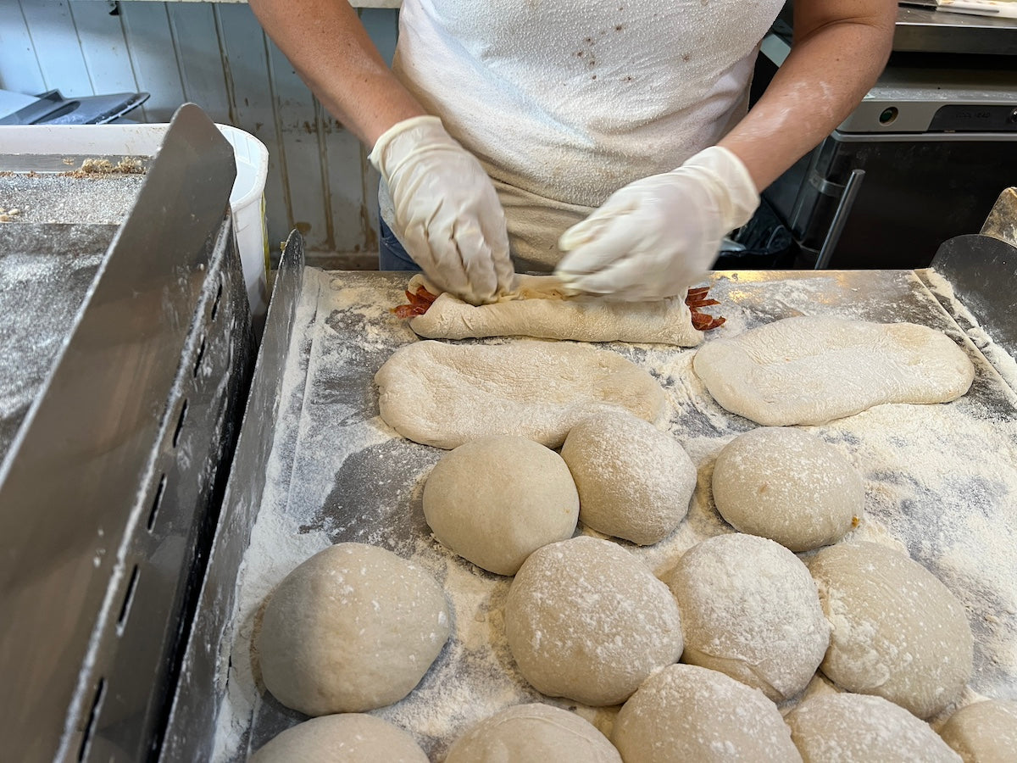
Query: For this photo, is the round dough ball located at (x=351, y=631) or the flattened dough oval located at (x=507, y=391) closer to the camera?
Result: the round dough ball
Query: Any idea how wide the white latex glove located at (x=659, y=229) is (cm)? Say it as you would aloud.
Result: ten centimetres
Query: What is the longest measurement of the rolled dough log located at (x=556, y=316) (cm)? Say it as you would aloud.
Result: twenty-seven centimetres
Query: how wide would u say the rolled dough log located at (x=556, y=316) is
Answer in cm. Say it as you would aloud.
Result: five centimetres
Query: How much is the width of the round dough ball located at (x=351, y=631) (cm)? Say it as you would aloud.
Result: thirteen centimetres
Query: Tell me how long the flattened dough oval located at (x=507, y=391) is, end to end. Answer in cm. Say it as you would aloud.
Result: twenty-four centimetres
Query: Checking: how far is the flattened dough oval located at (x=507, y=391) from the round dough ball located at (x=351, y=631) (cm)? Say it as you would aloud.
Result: twenty-seven centimetres
